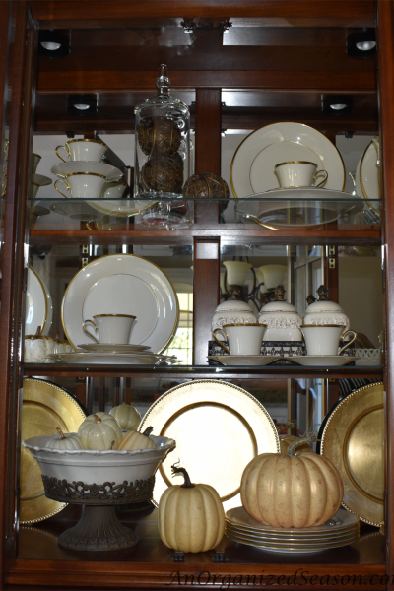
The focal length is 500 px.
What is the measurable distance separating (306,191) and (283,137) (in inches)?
11.6

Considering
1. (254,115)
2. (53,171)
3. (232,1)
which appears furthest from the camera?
(254,115)

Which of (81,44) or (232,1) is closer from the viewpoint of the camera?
(232,1)

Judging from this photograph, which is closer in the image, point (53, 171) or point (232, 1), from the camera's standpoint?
point (232, 1)

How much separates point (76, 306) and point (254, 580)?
2.31ft

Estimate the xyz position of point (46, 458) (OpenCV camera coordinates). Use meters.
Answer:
(-0.26, 0.29, 0.89)

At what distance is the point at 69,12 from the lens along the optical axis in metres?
0.95

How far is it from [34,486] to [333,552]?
63 centimetres

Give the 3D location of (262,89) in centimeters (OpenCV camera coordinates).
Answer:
(16, -50, 121)

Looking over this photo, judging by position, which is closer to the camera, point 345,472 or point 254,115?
point 345,472

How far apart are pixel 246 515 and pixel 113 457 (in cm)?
30

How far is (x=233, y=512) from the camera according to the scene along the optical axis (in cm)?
98

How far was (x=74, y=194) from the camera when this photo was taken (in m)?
1.08

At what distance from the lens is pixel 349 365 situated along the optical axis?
1000 millimetres

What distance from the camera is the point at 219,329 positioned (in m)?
1.06

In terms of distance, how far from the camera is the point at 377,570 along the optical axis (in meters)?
0.82

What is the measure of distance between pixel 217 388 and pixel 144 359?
207 mm

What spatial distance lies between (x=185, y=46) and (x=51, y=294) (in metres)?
0.66

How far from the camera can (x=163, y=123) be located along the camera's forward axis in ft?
3.74

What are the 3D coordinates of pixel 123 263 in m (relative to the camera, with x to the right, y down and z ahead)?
(-0.18, -0.08, 1.24)

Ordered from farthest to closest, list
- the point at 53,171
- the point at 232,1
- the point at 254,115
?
the point at 254,115
the point at 53,171
the point at 232,1

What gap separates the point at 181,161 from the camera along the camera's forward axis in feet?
3.76

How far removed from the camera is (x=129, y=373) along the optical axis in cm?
104
